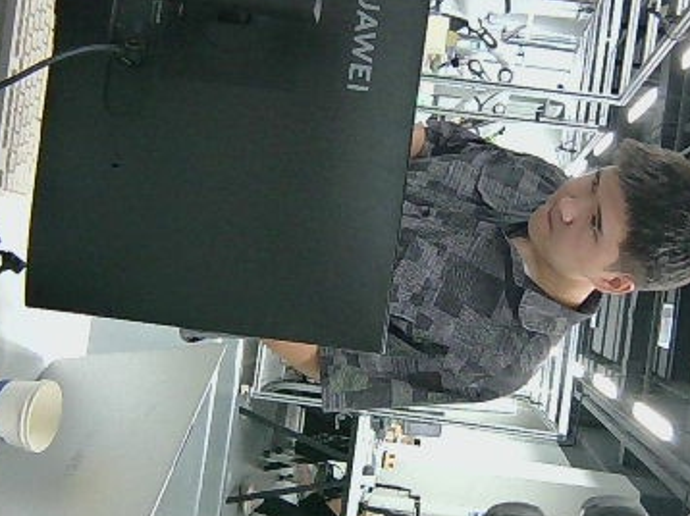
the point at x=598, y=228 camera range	1.013 metres.
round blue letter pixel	Round blue letter not visible.
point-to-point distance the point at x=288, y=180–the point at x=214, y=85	0.102 metres.
